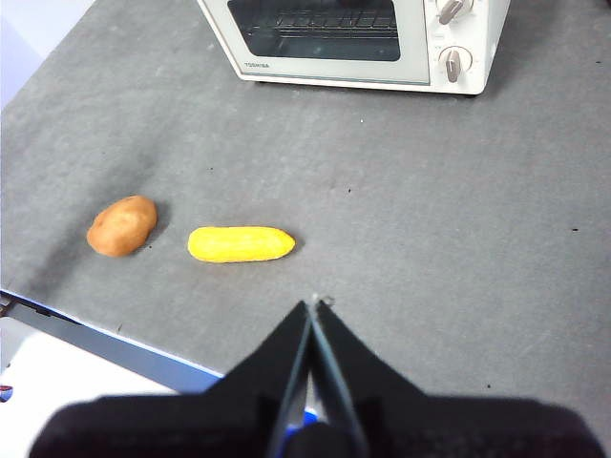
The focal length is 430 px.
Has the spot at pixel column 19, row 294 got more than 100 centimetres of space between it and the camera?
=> Nope
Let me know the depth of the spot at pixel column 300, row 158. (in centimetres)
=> 59.2 centimetres
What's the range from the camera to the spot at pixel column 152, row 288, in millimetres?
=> 550 millimetres
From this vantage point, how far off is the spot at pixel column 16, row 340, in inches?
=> 22.4 inches
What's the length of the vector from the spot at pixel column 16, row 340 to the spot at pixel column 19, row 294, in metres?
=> 0.070 metres
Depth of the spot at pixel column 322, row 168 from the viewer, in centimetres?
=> 57.2 centimetres
